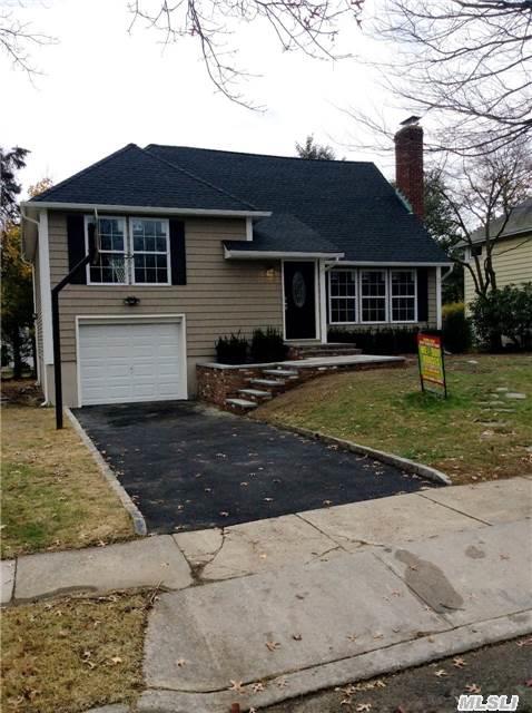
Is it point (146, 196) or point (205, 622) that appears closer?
point (205, 622)

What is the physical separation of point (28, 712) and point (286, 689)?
1.22 metres

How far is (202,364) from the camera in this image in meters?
14.8

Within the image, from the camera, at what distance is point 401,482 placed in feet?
20.0

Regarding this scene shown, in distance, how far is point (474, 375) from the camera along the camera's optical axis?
11719 mm

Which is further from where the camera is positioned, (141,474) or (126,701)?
(141,474)

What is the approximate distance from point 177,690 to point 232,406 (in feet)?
31.2

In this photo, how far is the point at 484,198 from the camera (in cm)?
2078

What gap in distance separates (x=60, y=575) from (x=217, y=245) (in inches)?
471

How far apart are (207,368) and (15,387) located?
9.26 meters

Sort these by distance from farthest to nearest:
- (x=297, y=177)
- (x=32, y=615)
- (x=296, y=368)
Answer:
(x=297, y=177)
(x=296, y=368)
(x=32, y=615)

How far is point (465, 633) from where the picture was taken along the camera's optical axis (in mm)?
3410

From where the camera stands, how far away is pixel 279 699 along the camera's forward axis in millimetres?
2865

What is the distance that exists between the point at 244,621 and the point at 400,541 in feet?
5.17

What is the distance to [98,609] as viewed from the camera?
3.53 m

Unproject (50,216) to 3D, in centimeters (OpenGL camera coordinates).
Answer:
(-503, 326, -1353)

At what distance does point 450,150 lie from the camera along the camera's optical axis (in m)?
8.01

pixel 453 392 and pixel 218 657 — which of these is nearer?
pixel 218 657

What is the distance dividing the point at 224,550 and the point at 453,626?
174 centimetres

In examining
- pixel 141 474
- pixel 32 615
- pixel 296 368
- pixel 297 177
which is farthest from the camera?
pixel 297 177

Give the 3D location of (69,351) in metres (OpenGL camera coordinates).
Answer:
(-4.70, 0.12, -13.88)

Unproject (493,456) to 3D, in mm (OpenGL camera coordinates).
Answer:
(2659, -1164, -6773)

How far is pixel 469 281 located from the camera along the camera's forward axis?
90.5 ft
